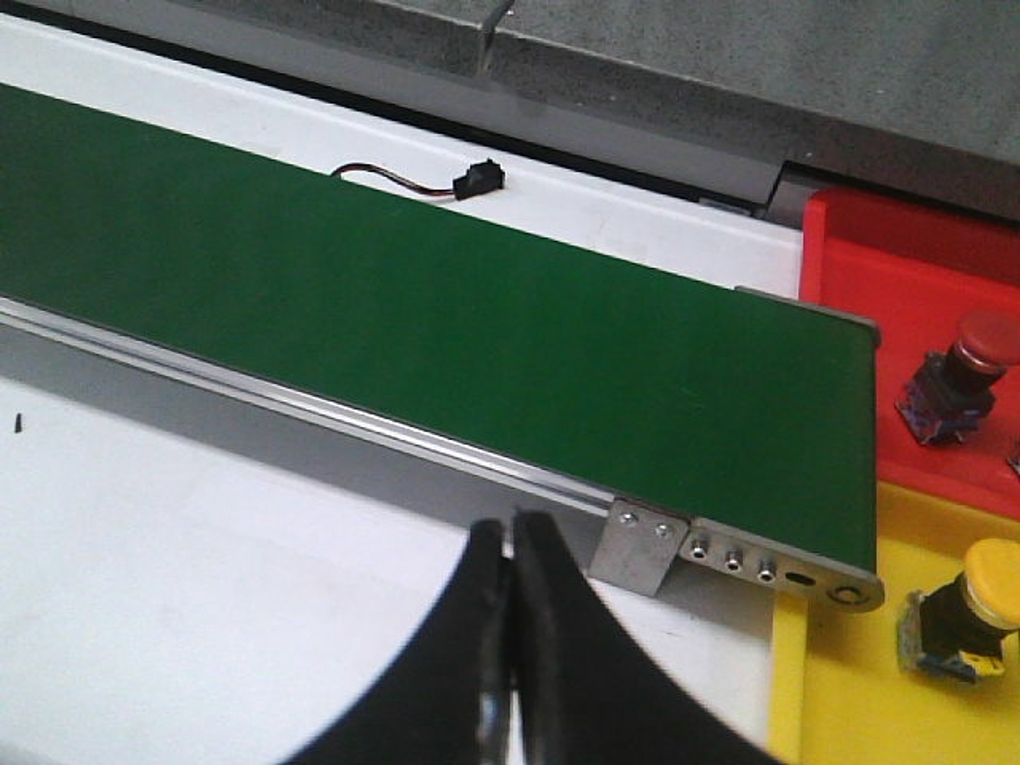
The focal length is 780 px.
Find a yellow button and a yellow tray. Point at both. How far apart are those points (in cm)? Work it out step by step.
Yellow button: at (993, 558), depth ≈ 32.3 cm
Yellow tray: at (848, 708), depth ≈ 35.2 cm
Difference across the image ≈ 8.7 cm
Depth difference = 35.2 - 32.3 = 2.9 cm
Total distance = sqrt(difference across the image^2 + depth difference^2) = sqrt(8.7^2 + 2.9^2) = 9.2 cm
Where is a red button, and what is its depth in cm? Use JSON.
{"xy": [990, 333], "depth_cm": 40.9}
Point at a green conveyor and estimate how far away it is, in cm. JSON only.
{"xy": [689, 397], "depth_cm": 37.3}
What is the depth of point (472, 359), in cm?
37.5
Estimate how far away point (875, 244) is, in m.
0.568
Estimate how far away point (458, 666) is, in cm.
7.5
